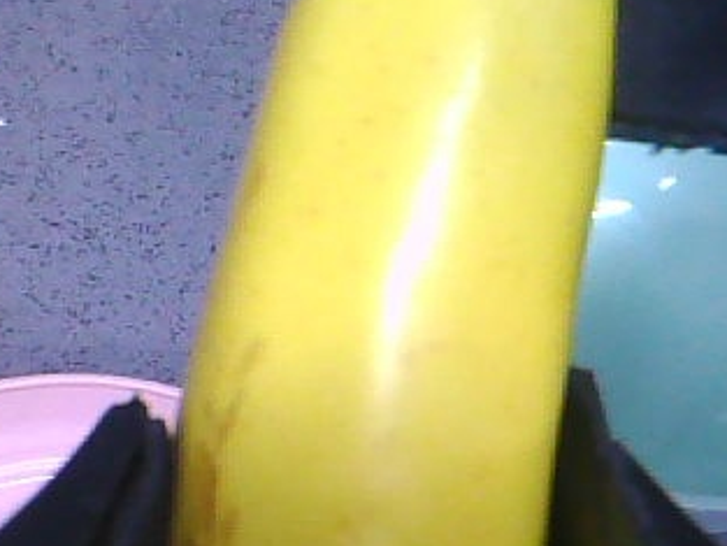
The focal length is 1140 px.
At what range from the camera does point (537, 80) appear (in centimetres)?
10.5

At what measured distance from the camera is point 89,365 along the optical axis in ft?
1.213

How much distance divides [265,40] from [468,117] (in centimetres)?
37.5

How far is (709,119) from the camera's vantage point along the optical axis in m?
0.145

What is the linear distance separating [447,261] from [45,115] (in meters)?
0.354

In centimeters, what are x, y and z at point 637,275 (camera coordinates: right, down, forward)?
(9.9, 0.1, 41.2)

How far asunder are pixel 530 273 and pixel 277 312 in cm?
2.3

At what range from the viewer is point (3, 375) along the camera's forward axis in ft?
1.192

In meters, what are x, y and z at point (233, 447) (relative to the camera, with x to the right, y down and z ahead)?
(-0.011, 0.015, 0.100)

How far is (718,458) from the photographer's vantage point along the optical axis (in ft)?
1.168

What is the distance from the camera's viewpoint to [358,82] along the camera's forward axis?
0.342ft

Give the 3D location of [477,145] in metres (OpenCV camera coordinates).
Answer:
(0.010, -0.011, 0.102)

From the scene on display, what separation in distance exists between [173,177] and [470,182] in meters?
0.328

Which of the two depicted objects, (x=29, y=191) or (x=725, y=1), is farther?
(x=29, y=191)

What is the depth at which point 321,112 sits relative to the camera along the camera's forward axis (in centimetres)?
10.5

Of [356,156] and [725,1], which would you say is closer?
[356,156]

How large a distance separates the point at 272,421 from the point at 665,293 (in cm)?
33.0

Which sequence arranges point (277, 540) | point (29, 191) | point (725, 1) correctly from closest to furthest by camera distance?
point (277, 540), point (725, 1), point (29, 191)

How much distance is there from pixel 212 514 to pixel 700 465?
0.284 m

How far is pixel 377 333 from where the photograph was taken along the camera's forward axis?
98 millimetres

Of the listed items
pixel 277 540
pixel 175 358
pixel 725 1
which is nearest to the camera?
pixel 277 540

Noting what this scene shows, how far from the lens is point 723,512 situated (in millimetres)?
283

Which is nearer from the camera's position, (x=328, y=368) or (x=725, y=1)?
(x=328, y=368)
